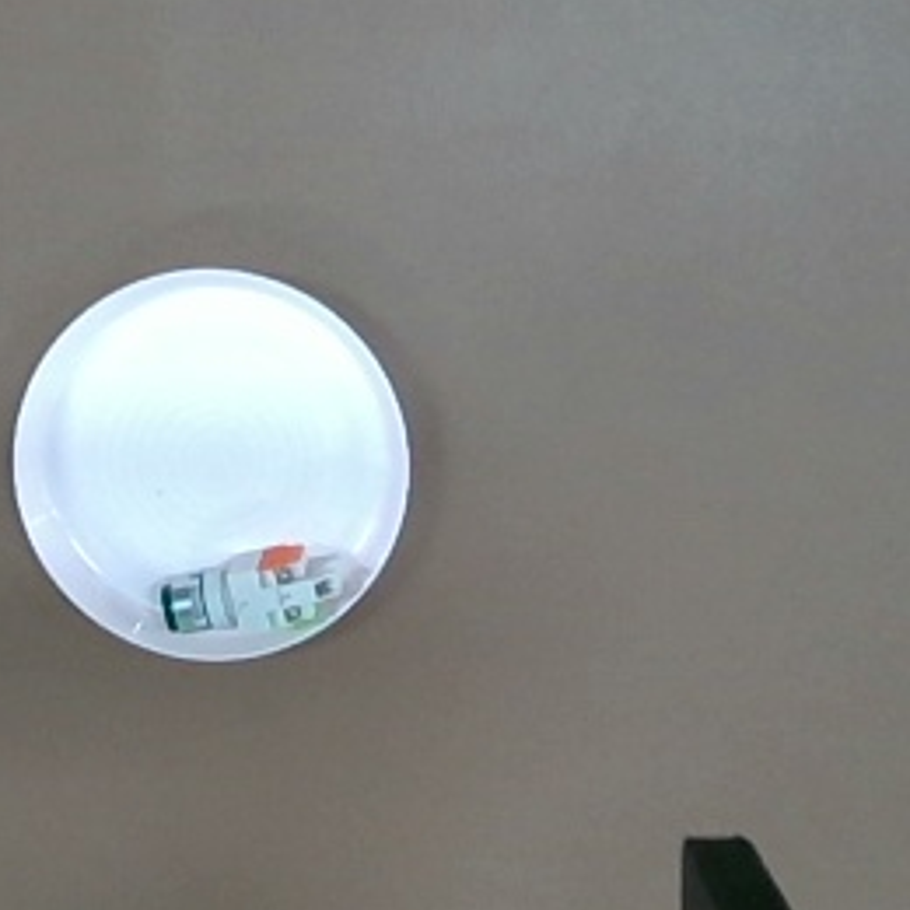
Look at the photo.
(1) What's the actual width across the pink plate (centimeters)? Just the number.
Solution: 18.5
